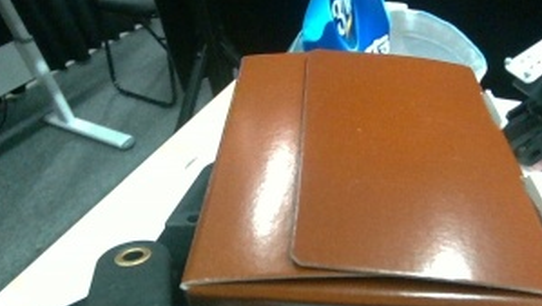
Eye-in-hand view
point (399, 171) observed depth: 7.6 cm.
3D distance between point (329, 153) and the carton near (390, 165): 1.3 cm.
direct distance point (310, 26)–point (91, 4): 234.6 cm.
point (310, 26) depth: 27.4 cm.
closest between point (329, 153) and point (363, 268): Point (363, 268).
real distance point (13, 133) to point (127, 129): 52.2 cm.
